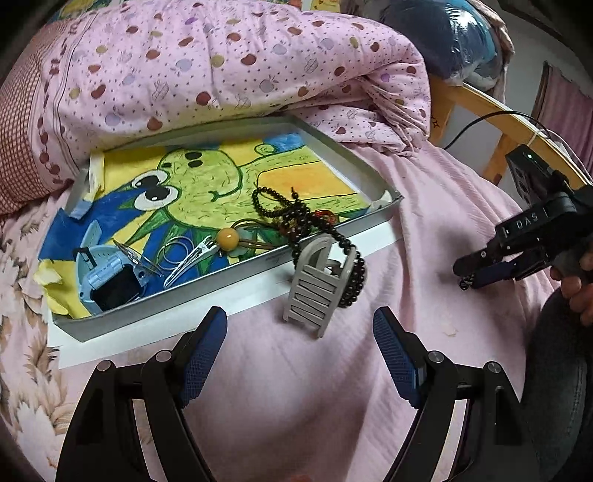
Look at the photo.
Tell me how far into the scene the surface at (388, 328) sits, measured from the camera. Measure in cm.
Estimated at 9.3 cm.
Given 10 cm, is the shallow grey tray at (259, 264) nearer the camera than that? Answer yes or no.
no
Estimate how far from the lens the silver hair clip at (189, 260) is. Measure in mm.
Depth: 166 mm.
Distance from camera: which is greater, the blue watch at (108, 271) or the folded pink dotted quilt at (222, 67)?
the folded pink dotted quilt
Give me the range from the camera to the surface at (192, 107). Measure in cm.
Estimated at 20.7 cm.
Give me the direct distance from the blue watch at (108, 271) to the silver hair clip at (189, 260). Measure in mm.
The distance is about 69 mm.
